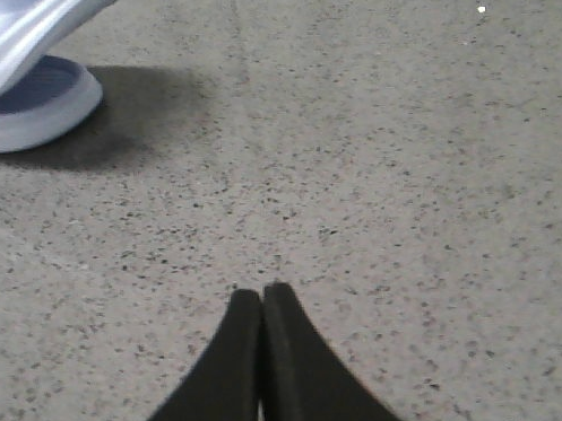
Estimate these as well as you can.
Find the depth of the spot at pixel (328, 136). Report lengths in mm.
281
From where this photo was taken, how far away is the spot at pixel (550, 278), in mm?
205
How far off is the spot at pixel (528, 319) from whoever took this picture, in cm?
19.5
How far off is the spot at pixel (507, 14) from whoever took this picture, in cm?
33.8
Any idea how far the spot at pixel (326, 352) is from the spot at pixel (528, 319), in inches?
5.2
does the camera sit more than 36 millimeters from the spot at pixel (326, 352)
Yes.
